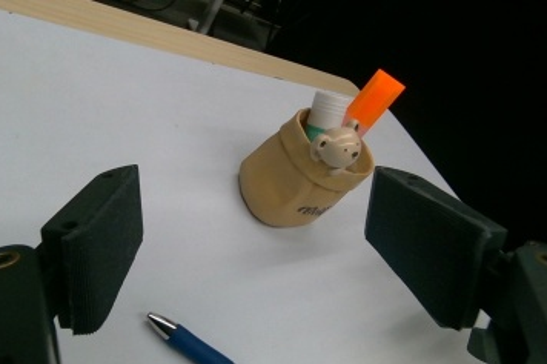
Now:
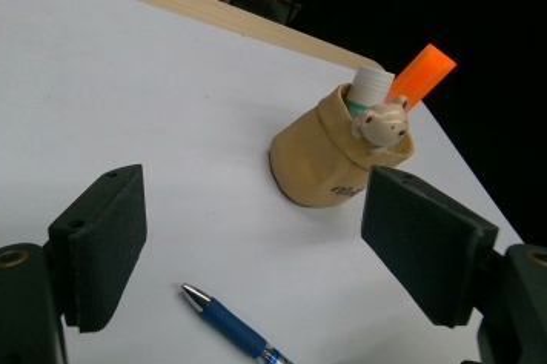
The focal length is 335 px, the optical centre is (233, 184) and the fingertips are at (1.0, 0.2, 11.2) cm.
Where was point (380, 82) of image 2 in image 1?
[336, 106]
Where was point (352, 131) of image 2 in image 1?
[310, 154]
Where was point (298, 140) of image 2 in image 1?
[263, 164]
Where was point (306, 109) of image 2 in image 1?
[270, 134]
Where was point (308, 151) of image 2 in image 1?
[272, 174]
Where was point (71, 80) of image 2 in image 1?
[40, 118]
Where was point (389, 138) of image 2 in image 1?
[344, 160]
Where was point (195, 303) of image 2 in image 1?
[162, 331]
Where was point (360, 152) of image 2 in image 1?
[319, 174]
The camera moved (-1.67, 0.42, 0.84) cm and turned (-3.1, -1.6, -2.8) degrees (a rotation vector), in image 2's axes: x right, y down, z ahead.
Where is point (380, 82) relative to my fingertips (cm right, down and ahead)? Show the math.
Same point in image 1: (336, 106)
Lens distortion: small
With the camera's turn undone = (336, 106) rotated by (3.1, 1.6, 2.8) degrees = (352, 91)
Parallax in x = 352 - 380 = -28 px
Pixels from centre = 352 - 233 = 119 px
Depth = (focal length * move right - pixels from centre * move ahead) / parallax = (335 * (-1.67) - 119 * 0.84) / (-28) = (-559.45 - 99.96) / (-28) = -659.41 / (-28) = 23.6 cm
Right of the camera ~ 10.4 cm
Down from the camera ~ -7.3 cm
Offset = (right, down, depth) - fingertips = (10.4, -7.3, 23.6) - (1.0, 0.2, 11.2) = (9.4, -7.5, 12.4) cm
Would closing now pinch that exact spot? no
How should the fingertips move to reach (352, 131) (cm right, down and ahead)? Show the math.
Same point in image 1: (310, 154)
Lens distortion: small
With the camera's turn undone = (310, 154) rotated by (3.1, 1.6, 2.8) degrees = (322, 139)
Parallax in x = 322 - 352 = -30 px
Pixels from centre = 322 - 233 = 89 px
Depth = (focal length * move right - pixels from centre * move ahead) / parallax = (335 * (-1.67) - 89 * 0.84) / (-30) = (-559.45 - 74.76) / (-30) = -634.21 / (-30) = 21.1 cm
Right of the camera = (x - centre x) * depth / focal length = (352 - 233) * 21.1 / 335 = 7.5 cm
Down from the camera = (y - centre y) * depth / focal length = (131 - 184) * 21.1 / 335 = -3.3 cm
Offset = (right, down, depth) - fingertips = (7.5, -3.3, 21.1) - (1.0, 0.2, 11.2) = (6.5, -3.5, 9.9) cm
Would closing now pinch that exact spot? no
